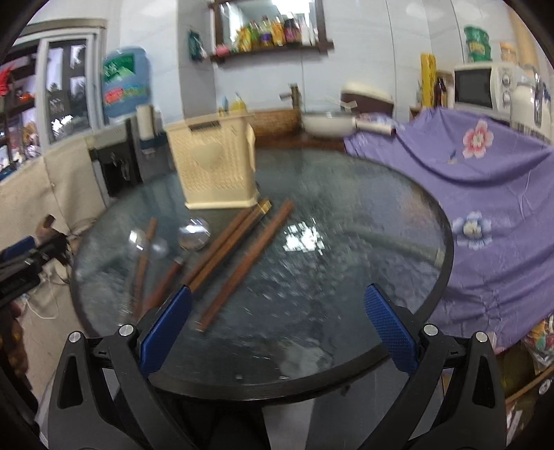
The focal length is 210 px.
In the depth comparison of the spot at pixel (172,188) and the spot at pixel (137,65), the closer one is the spot at pixel (172,188).
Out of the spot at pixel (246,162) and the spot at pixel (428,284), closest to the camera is the spot at pixel (428,284).
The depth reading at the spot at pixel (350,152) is 0.82 m.
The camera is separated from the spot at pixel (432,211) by 0.31 m.
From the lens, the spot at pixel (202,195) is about 0.36 m away.
